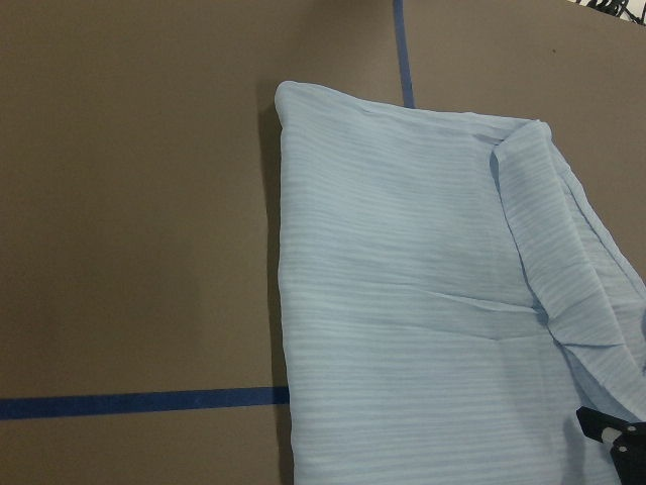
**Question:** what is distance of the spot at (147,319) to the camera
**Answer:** Around 10.3 in

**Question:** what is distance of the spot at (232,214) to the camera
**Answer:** Around 11.8 in

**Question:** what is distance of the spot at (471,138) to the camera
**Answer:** Around 15.6 in

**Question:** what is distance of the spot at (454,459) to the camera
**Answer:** Around 11.8 in

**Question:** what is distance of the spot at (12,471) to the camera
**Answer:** Around 8.6 in

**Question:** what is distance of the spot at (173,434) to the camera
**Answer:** Around 9.8 in

